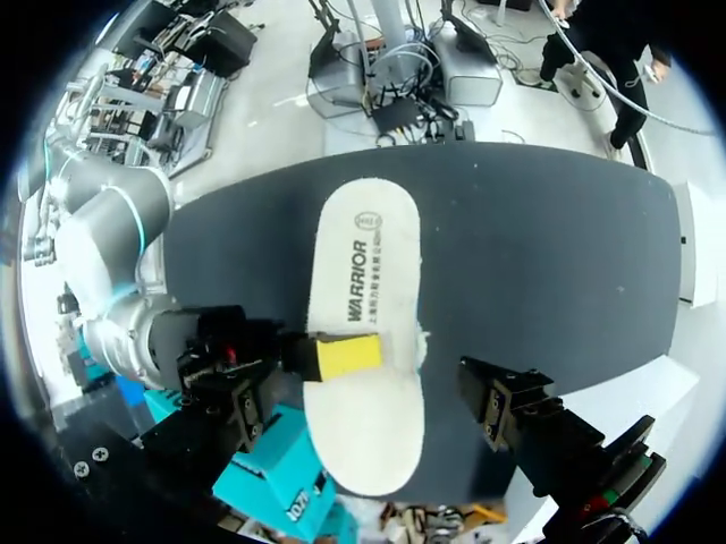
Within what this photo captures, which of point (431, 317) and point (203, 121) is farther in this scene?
point (203, 121)

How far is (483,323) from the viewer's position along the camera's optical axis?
28.1 cm

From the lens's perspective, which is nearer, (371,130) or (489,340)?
(489,340)

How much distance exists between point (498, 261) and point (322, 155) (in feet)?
3.490

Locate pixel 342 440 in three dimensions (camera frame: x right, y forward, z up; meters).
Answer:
(-0.021, 0.146, -0.118)

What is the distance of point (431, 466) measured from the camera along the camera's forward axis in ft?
1.057

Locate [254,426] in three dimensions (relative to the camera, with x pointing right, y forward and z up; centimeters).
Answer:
(-4.4, 7.0, -5.6)

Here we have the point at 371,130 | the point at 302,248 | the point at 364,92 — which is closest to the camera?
the point at 302,248

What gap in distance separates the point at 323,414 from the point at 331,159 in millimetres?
310

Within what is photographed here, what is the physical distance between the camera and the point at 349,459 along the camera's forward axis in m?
0.145

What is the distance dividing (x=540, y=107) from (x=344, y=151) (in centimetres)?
106.8

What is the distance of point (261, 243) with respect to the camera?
1.144ft

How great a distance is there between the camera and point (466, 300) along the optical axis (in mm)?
283

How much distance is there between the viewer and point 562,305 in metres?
0.249

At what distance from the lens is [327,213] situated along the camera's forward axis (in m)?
0.149

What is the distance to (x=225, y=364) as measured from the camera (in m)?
0.112

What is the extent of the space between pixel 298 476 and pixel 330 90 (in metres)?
1.155
